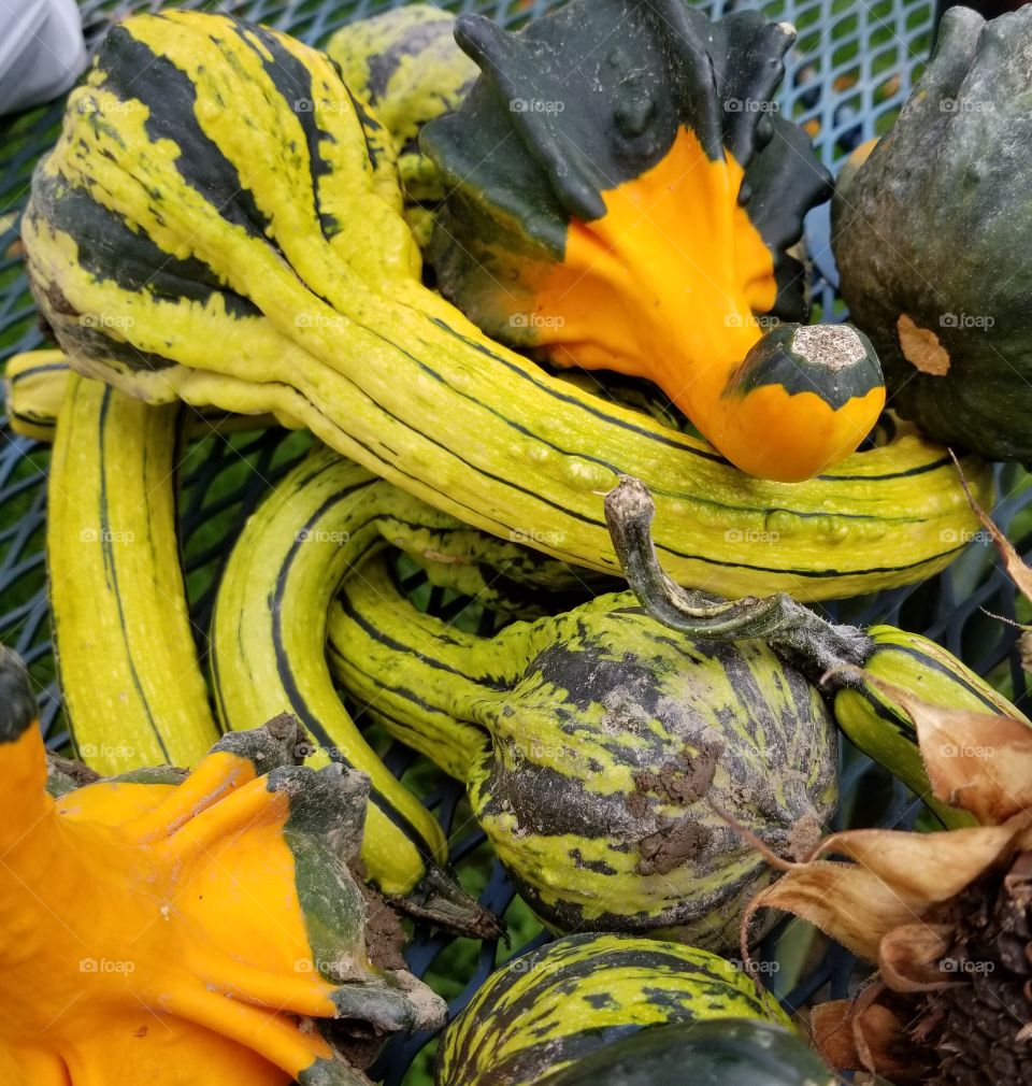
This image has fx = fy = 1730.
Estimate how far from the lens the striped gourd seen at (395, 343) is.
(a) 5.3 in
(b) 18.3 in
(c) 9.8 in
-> b
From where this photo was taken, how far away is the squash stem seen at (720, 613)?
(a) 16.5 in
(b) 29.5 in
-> a
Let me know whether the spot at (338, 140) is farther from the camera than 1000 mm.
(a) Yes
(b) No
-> b
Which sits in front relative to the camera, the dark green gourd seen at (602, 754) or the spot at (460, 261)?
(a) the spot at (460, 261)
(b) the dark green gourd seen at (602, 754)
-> b
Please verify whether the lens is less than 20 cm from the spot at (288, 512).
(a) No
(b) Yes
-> a
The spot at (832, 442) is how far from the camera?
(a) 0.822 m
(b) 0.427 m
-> b
